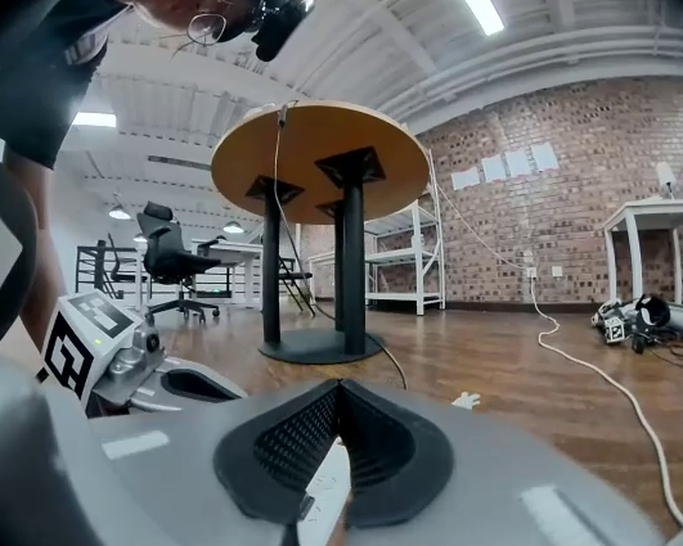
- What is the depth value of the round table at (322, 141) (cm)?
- 52 centimeters.
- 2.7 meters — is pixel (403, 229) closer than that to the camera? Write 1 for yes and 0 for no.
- 1
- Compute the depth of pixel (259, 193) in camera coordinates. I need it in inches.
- 32 inches.
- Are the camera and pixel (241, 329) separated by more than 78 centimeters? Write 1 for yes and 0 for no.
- 1
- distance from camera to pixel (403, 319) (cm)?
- 134 centimeters.
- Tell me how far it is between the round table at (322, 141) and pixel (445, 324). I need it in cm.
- 114 centimeters.
